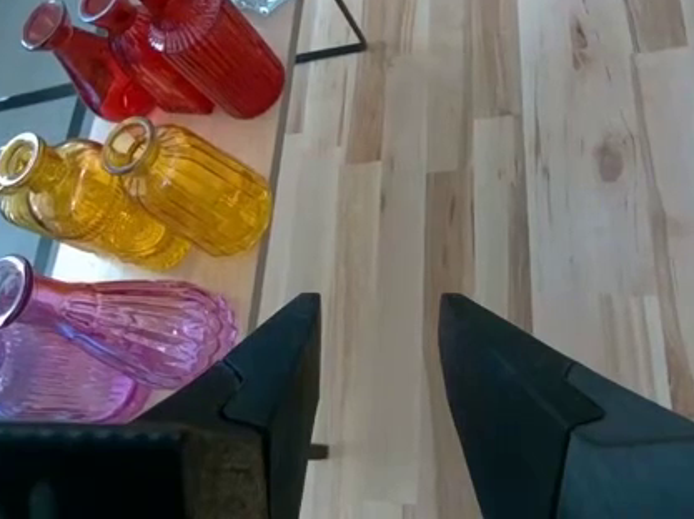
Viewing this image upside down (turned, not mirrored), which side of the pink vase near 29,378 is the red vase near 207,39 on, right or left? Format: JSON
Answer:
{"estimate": "left"}
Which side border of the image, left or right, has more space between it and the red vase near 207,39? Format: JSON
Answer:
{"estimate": "right"}
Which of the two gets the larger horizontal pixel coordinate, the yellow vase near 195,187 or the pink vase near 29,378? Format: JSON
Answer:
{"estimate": "the yellow vase"}
